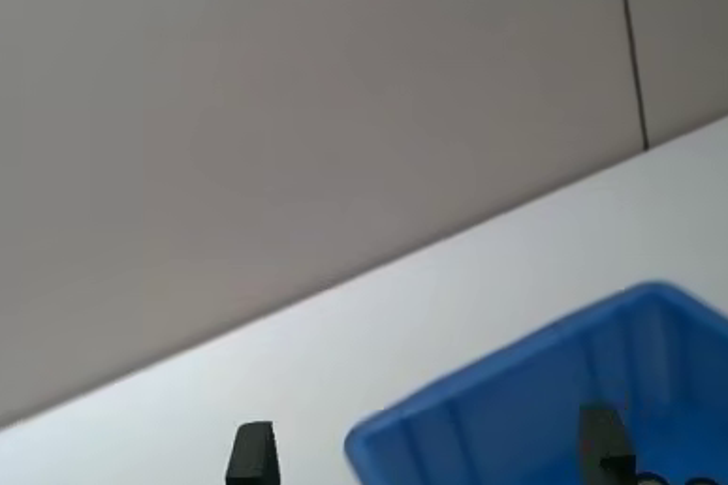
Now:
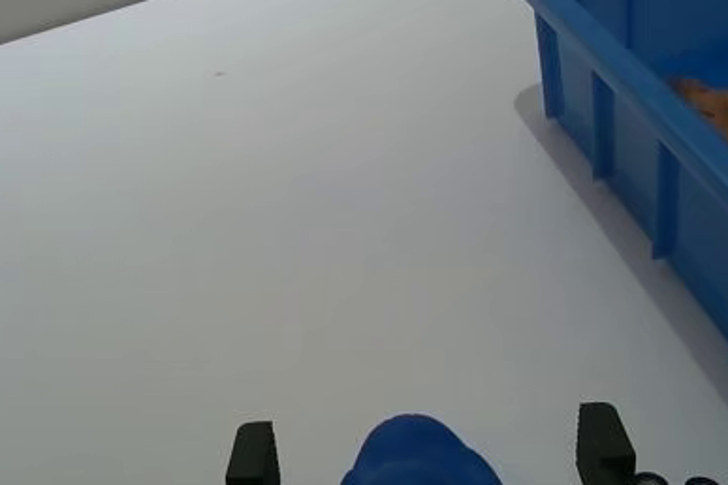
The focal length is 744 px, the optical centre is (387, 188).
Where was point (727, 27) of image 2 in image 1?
[555, 449]
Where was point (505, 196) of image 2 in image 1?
out of view
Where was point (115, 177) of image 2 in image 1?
out of view
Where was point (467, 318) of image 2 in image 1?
out of view
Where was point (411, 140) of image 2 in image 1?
out of view
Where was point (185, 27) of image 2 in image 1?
[72, 456]
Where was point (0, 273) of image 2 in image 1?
out of view
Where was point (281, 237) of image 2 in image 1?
out of view
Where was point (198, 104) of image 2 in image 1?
out of view
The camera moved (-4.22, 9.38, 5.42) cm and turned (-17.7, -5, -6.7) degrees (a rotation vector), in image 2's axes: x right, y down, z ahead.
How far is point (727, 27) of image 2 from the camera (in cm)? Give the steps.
Same point in image 1: (555, 449)
Lens distortion: small
With the camera's turn undone = (555, 449) rotated by (17.7, 5, 6.7) degrees = (595, 233)
Disparity in y = 233 - 27 = 206 px
Pixels from centre = 233 - 188 = 45 px
Depth = (focal length * move down - pixels from centre * move ahead) / disparity = (744 * 9.38 - 45 * 5.42) / 206 = (6978.72 - 243.9) / 206 = 6734.82 / 206 = 32.7 cm
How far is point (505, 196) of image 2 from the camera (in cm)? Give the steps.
Same point in image 1: out of view, so can't triangulate
Estimated depth ~ 28.3 cm
